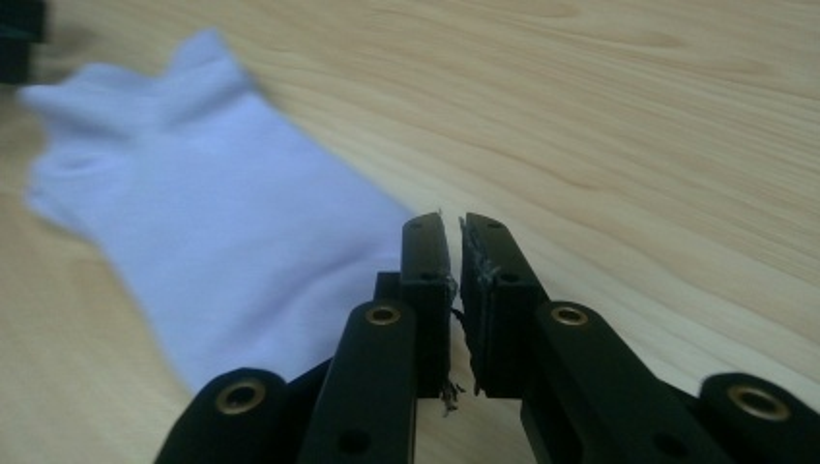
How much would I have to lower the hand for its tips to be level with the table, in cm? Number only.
3.2
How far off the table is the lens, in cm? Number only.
13.4
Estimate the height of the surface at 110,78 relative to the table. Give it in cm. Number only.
1.7
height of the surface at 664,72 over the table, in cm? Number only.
0.0
